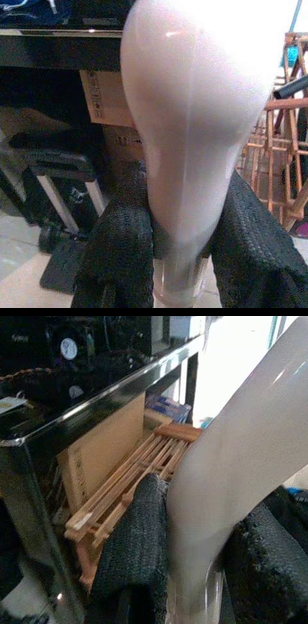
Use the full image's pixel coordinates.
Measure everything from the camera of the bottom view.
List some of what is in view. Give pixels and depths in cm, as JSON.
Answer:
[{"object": "pale grip", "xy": [264, 444], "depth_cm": 5.8}]

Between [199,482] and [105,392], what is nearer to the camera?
[199,482]

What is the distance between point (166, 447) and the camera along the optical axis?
89.1 centimetres

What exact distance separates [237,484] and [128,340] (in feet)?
3.042

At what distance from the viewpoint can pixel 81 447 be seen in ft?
2.012

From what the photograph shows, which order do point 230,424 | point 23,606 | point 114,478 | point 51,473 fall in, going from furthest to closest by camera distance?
point 23,606, point 114,478, point 51,473, point 230,424

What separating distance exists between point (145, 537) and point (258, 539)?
2.7cm

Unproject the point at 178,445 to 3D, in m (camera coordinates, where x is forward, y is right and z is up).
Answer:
(0.906, 0.087, 0.084)

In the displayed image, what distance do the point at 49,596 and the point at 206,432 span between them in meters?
0.869

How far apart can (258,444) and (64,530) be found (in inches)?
23.88

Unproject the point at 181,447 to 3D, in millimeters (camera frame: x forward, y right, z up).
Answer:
(899, 97, 79)

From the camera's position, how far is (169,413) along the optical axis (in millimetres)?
1134

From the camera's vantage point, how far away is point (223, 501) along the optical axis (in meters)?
0.064

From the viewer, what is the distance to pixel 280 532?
6.6 cm

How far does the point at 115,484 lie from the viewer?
2.362ft

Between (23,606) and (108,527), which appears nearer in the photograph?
(108,527)

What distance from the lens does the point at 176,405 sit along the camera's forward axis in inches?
47.27

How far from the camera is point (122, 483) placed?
2.391 ft
